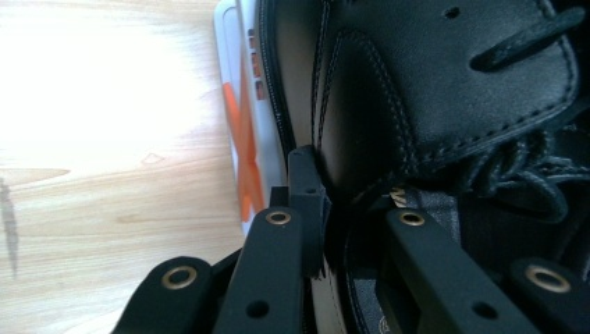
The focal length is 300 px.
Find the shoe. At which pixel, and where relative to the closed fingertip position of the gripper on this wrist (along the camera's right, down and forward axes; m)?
(430,84), offset (0.021, -0.021, -0.042)

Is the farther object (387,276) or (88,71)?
(88,71)

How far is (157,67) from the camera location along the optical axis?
11.72 inches

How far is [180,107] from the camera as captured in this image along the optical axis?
307mm

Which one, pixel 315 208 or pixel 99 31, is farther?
pixel 99 31

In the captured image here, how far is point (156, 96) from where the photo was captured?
0.984ft

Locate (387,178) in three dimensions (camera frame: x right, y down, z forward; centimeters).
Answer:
(2.3, 0.3, 7.4)

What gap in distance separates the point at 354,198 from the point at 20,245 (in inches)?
13.51

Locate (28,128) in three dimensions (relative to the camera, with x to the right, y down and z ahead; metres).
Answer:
(-0.244, -0.035, 0.274)

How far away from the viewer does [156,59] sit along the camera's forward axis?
29.7 cm

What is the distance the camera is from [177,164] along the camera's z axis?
31.1cm

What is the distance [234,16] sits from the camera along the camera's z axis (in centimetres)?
30.3

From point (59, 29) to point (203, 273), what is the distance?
325 millimetres

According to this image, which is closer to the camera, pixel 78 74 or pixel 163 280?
pixel 163 280

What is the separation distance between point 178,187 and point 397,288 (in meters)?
0.280

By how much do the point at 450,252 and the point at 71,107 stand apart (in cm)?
33.4

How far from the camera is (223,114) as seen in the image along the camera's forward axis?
0.319 m

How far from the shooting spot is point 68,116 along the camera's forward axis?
0.281 m
